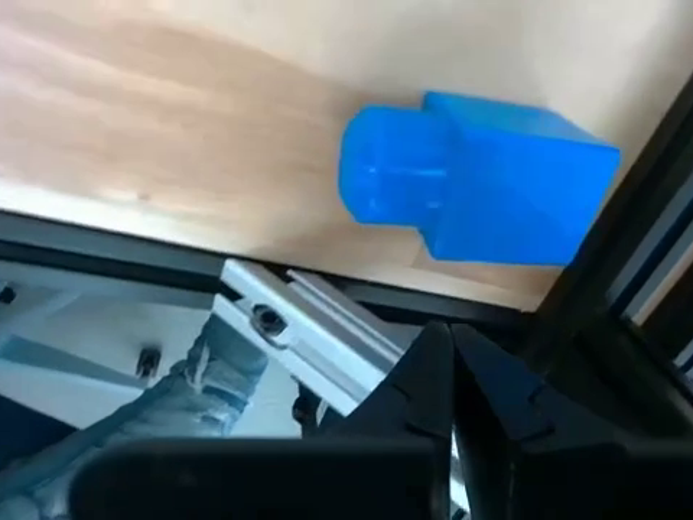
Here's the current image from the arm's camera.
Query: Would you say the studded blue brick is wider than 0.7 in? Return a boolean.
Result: true
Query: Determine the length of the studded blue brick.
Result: about 2.5 in
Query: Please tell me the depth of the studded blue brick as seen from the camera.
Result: about 4.2 in
